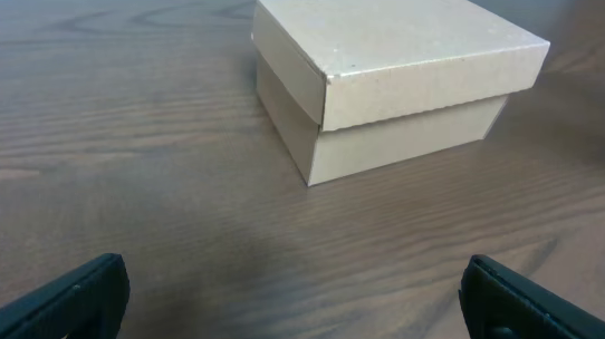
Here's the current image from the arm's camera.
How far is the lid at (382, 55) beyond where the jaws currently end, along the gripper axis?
17.2 centimeters
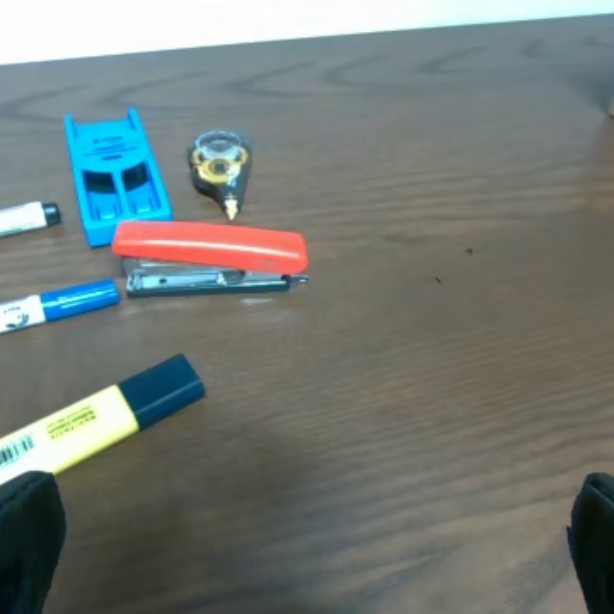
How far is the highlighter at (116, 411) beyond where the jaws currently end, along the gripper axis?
12.6 centimeters
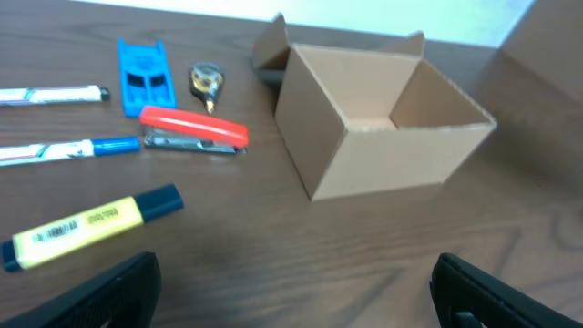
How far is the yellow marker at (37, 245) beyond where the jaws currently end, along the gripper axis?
8.2 centimeters
